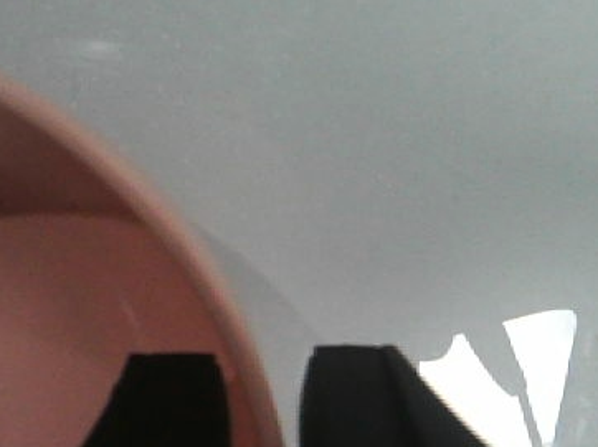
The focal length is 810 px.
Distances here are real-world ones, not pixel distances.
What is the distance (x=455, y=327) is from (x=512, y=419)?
2.2cm

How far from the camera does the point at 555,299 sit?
16.7 centimetres

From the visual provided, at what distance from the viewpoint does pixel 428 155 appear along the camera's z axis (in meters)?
0.16

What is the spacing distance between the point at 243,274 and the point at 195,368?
6.6 cm

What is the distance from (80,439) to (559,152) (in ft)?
0.35

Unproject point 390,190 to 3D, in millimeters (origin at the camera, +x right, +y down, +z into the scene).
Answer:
(18, -7, 164)

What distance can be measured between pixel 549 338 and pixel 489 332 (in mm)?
11

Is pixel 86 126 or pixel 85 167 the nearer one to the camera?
pixel 85 167

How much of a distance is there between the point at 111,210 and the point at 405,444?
8.0cm

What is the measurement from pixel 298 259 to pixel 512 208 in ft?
0.14

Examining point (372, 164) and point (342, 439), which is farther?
point (372, 164)

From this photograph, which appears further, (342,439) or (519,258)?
(519,258)

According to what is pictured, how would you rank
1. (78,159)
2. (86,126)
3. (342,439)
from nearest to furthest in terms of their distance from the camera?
1. (342,439)
2. (78,159)
3. (86,126)

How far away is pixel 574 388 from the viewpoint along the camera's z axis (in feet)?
0.56

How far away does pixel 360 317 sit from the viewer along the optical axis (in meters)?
0.17

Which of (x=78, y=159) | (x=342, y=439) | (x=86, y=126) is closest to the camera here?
(x=342, y=439)

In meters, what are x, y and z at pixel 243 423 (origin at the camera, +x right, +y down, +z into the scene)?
(-0.010, 0.035, 0.144)

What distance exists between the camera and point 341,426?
0.09m

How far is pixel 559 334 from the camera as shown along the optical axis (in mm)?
168

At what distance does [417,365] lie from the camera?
0.17 meters

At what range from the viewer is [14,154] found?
141 mm

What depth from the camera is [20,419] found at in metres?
0.15

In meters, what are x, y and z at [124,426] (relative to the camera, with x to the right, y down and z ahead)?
(-0.020, 0.023, 0.093)
